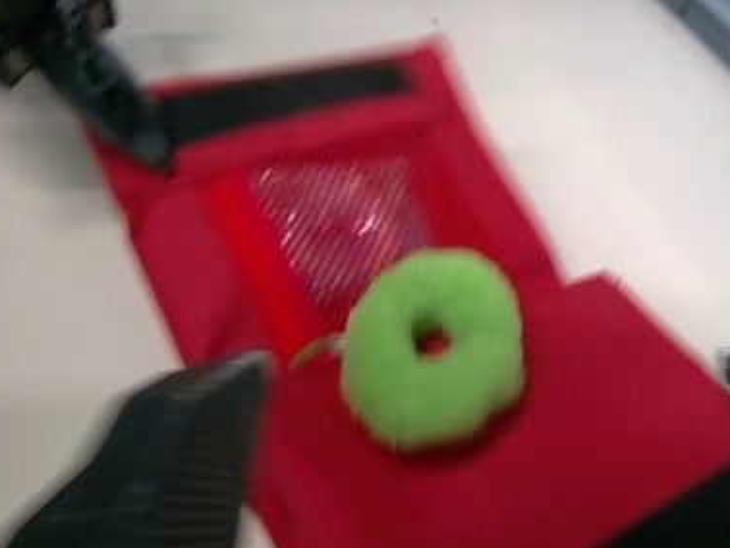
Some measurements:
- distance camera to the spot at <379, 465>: 24.6 cm.
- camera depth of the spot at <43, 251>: 31.2 cm.
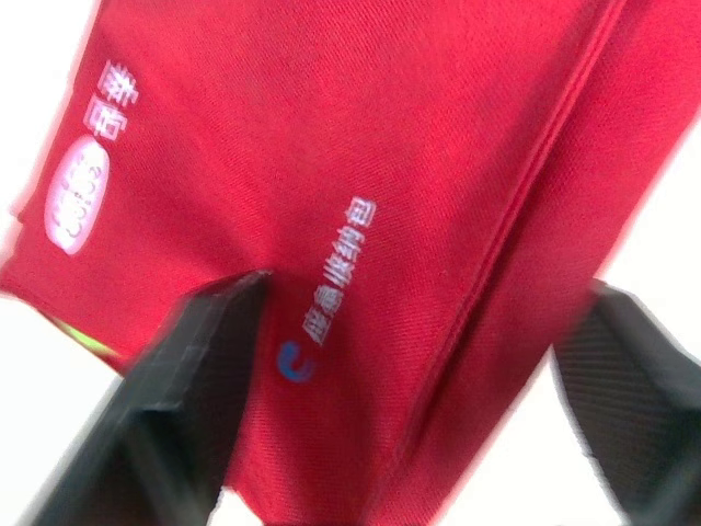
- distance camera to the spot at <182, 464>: 6.1 cm.
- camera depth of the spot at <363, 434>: 8.5 cm.
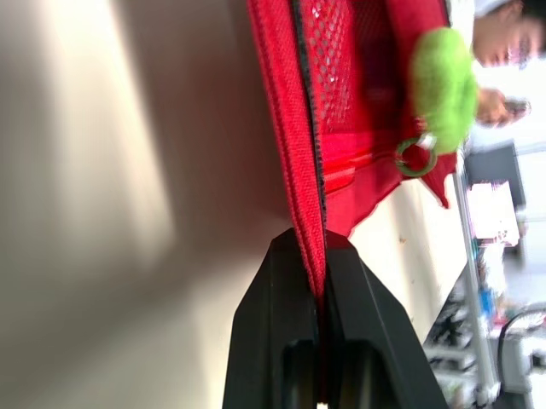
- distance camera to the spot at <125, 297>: 8.0 cm.
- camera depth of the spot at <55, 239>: 7.0 cm.
